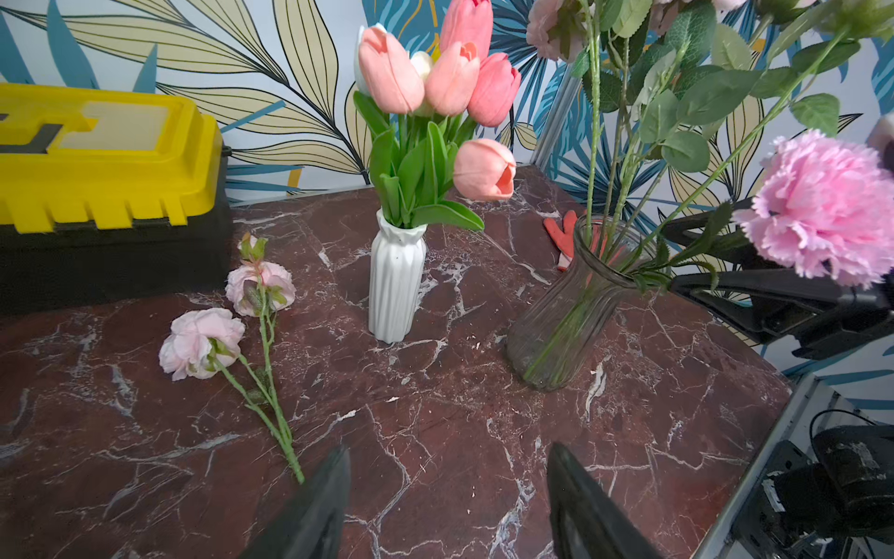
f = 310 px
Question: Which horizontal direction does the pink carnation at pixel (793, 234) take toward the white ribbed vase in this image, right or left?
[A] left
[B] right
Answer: [A]

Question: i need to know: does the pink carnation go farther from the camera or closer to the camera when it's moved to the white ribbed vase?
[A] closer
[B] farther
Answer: [B]

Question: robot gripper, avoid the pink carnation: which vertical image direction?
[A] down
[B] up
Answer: [A]

